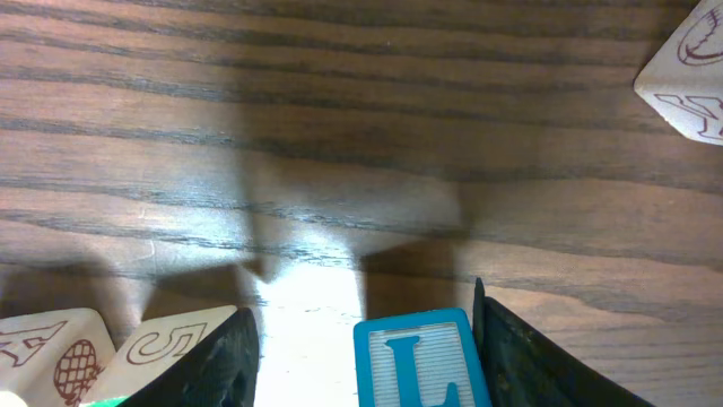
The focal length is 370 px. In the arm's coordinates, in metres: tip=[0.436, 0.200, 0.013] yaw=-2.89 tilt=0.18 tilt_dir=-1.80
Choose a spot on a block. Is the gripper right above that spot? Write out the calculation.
Block: pixel (57, 345)
Where the gripper would land: (356, 336)
Gap right in the picture: about -0.077 m
Gap up in the picture: about -0.002 m
Picture right, in the arm's axes = (cos(yaw), sin(yaw)) = (cos(-2.89), sin(-2.89)) = (-0.969, -0.249)
Picture up, in the arm's axes = (-sin(yaw), cos(yaw)) = (0.249, -0.969)
Move = gap right * picture right + gap up * picture up = -0.077 * (-0.969, -0.249) + (-0.002) * (0.249, -0.969) = (0.074, 0.021) m
Goal = tip + move = (0.436, 0.200) + (0.074, 0.021) = (0.510, 0.221) m
Distance to move = sqrt(0.074^2 + 0.021^2) = 0.077 m
Lined up (within 0.02 m)? 0.077 >= 0.02, so no
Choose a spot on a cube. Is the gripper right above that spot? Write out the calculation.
Cube: pixel (166, 337)
Where the gripper would land: (356, 336)
Gap right in the picture: about -0.053 m
Gap up in the picture: about -0.004 m
Picture right, in the arm's axes = (cos(yaw), sin(yaw)) = (cos(-2.89), sin(-2.89)) = (-0.969, -0.249)
Picture up, in the arm's axes = (-sin(yaw), cos(yaw)) = (0.249, -0.969)
Move = gap right * picture right + gap up * picture up = -0.053 * (-0.969, -0.249) + (-0.004) * (0.249, -0.969) = (0.050, 0.017) m
Goal = tip + move = (0.436, 0.200) + (0.050, 0.017) = (0.486, 0.217) m
Distance to move = sqrt(0.050^2 + 0.017^2) = 0.053 m
Lined up (within 0.02 m)? 0.053 >= 0.02, so no
